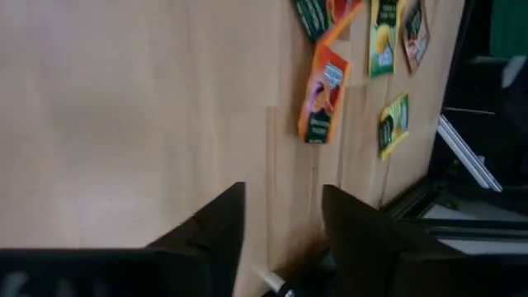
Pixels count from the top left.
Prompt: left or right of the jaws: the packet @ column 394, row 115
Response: It's right for the packet @ column 394, row 115.

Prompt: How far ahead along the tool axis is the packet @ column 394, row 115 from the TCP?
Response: About 22.9 cm, forward only.

